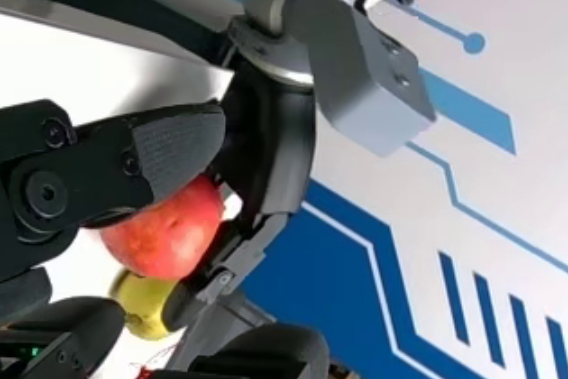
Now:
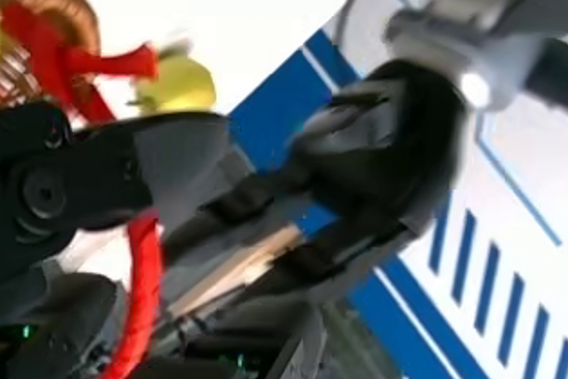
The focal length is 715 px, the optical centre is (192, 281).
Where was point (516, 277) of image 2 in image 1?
[549, 322]
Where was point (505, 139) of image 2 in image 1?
[483, 196]
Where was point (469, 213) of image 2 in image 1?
[477, 276]
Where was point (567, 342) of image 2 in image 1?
out of view
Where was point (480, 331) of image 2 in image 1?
out of view
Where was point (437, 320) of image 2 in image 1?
out of view
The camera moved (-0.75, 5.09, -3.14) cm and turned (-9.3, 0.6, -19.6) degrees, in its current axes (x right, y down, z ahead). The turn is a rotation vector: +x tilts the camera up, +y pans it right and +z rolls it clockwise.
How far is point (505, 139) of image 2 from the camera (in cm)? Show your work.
Same point in image 1: (483, 196)
Lens distortion: small
Without the rotation = (483, 196) rotated by (9.3, -0.6, 19.6) degrees = (512, 183)
Disparity in y = 183 - 139 = 44 px
Pixels from centre = 183 - 281 = -98 px
Depth = (focal length * move down - pixels from centre * move ahead) / disparity = (715 * 5.09 - (-98) * (-3.14)) / 44 = (3639.35 - 307.72) / 44 = 3331.63 / 44 = 75.7 cm
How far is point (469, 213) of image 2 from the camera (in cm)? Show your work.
Same point in image 1: (477, 276)
Lens distortion: small
Without the rotation = (477, 276) rotated by (9.3, -0.6, 19.6) degrees = (474, 257)
Disparity in y = 257 - 213 = 44 px
Pixels from centre = 257 - 281 = -24 px
Depth = (focal length * move down - pixels from centre * move ahead) / disparity = (715 * 5.09 - (-24) * (-3.14)) / 44 = (3639.35 - 75.36) / 44 = 3563.99 / 44 = 81.0 cm
